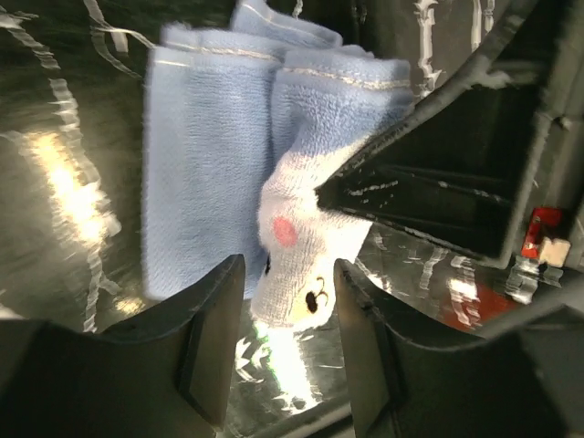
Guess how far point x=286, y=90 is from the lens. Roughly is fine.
15 centimetres.

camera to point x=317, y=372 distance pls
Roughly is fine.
25 centimetres.

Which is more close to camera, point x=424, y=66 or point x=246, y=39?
Point x=246, y=39.

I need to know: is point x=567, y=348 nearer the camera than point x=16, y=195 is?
Yes.

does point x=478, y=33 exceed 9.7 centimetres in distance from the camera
Yes.

